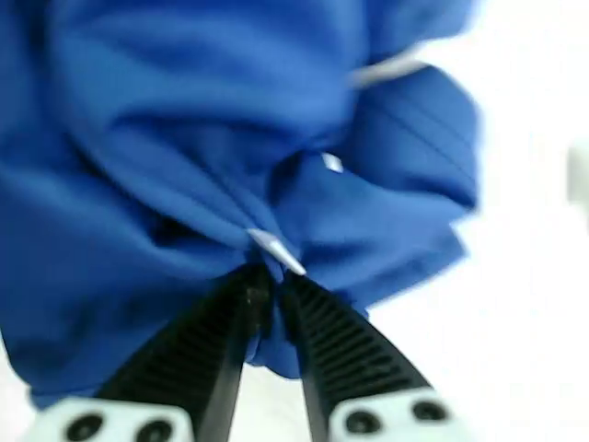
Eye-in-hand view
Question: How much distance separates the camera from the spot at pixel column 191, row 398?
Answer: 8.0 centimetres.

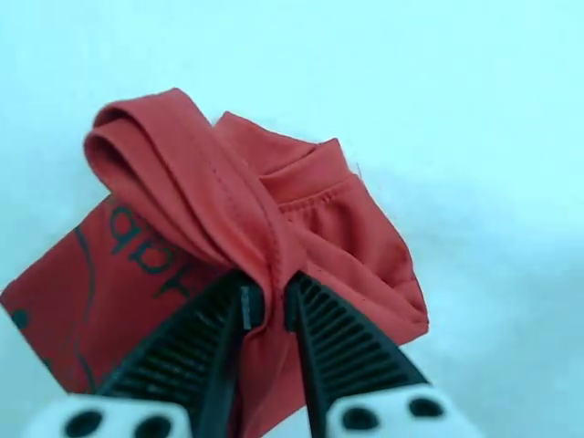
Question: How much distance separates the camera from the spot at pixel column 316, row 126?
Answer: 18.2 centimetres.

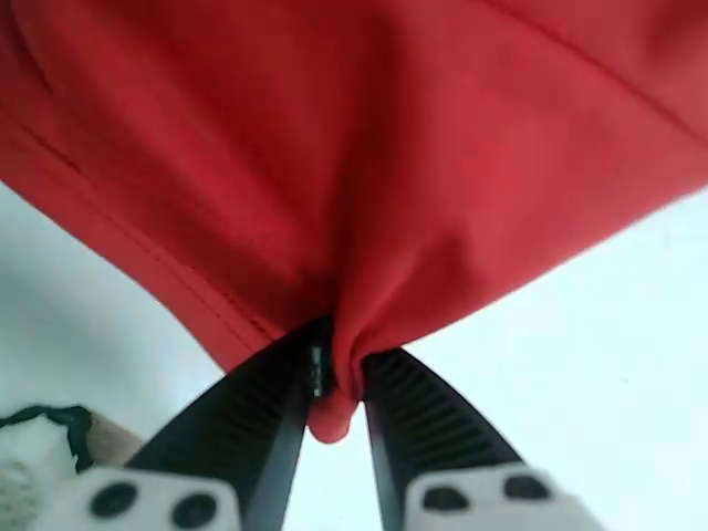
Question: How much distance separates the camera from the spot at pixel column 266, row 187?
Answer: 12.4 centimetres.

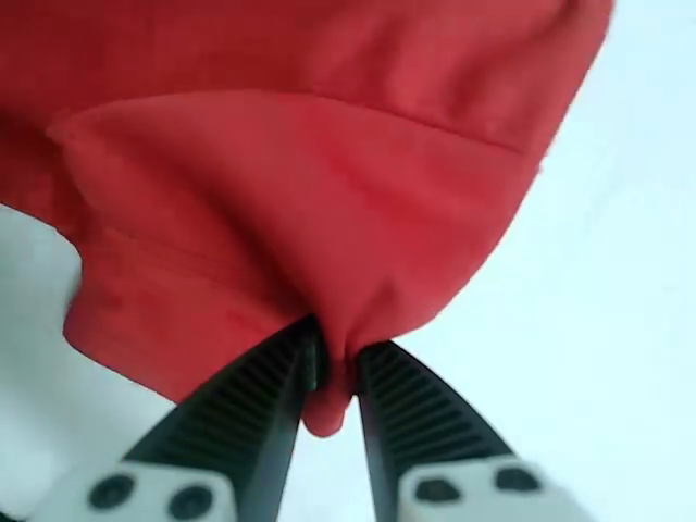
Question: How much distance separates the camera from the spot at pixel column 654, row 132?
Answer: 19.9 centimetres.

